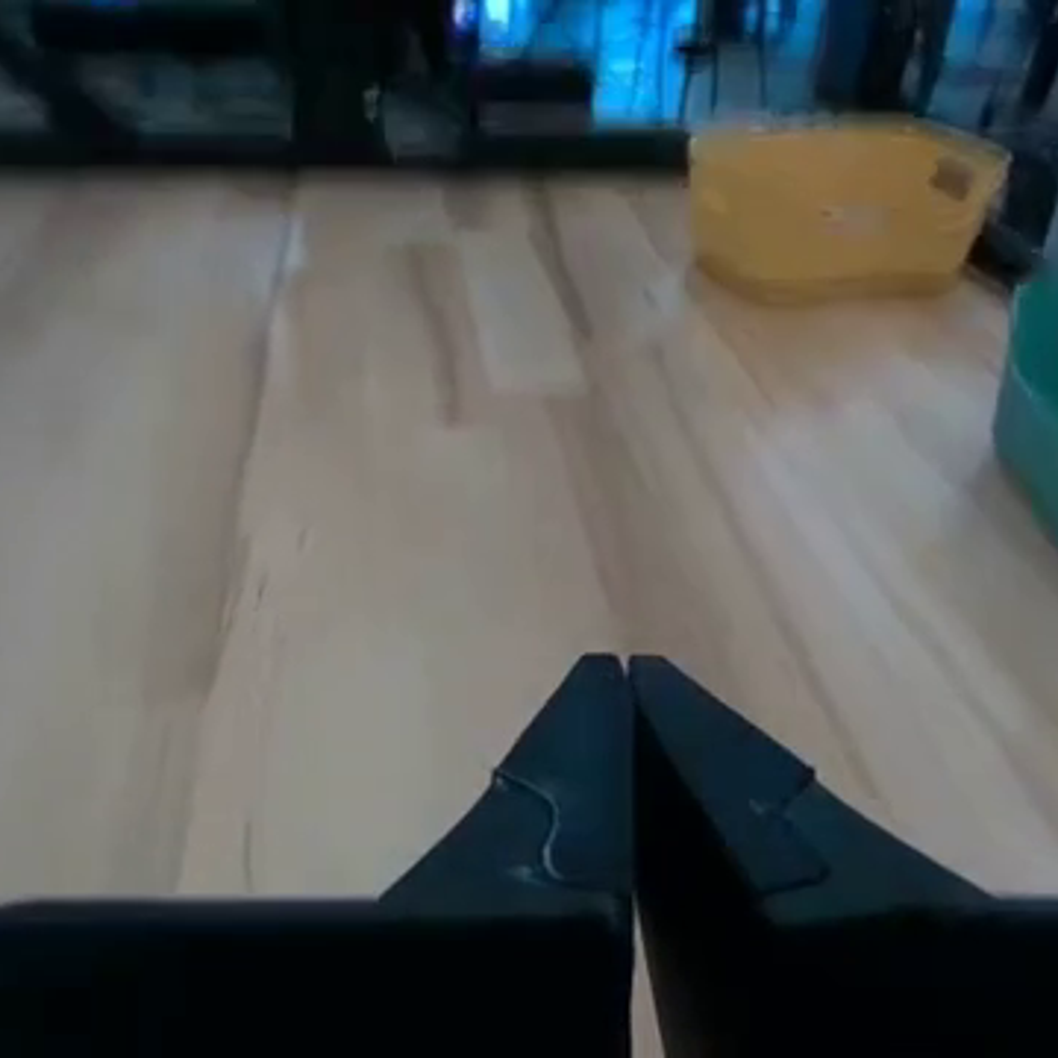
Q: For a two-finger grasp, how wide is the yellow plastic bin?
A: approximately 15.9cm
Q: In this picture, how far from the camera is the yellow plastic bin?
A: approximately 48.4cm
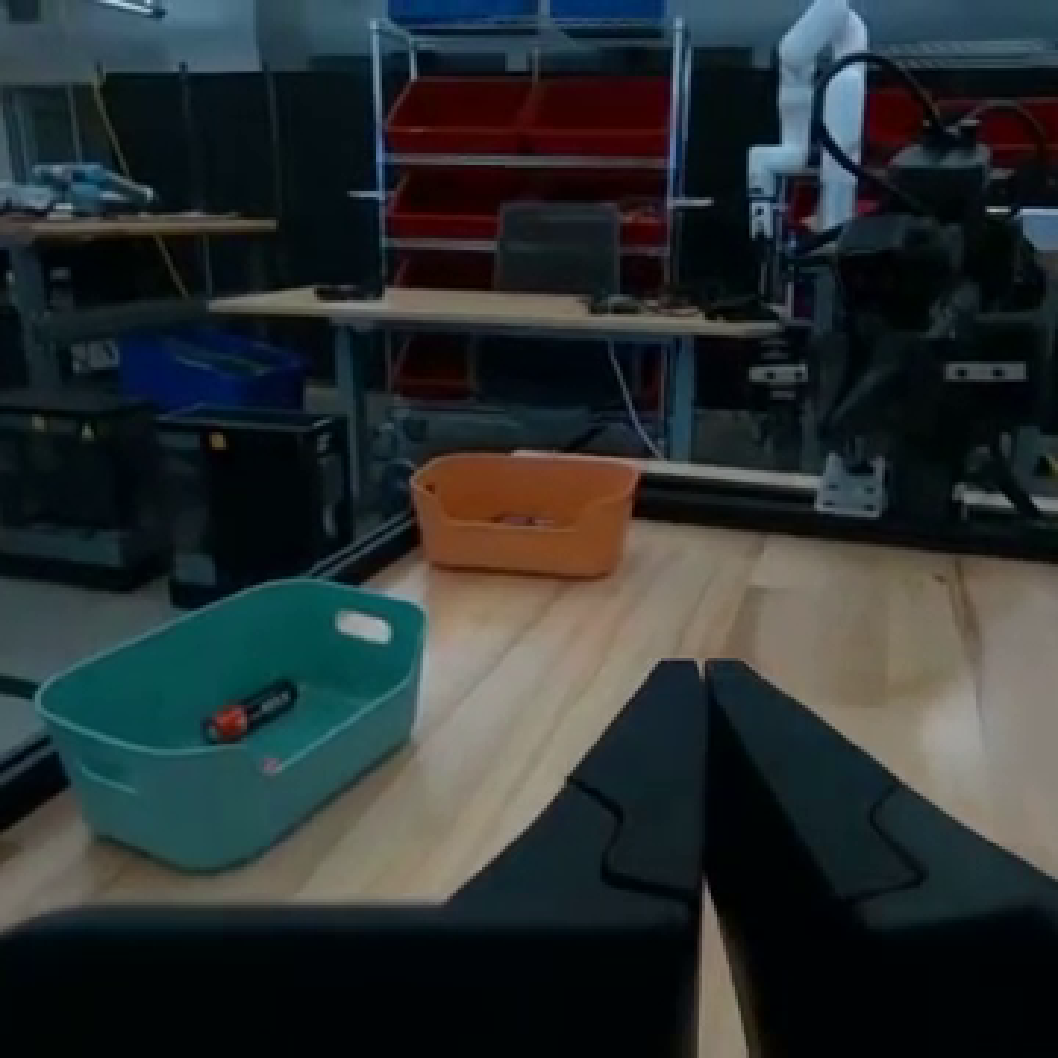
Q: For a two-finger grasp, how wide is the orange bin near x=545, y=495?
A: approximately 14.7cm
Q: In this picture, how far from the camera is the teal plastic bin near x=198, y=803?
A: approximately 34.9cm
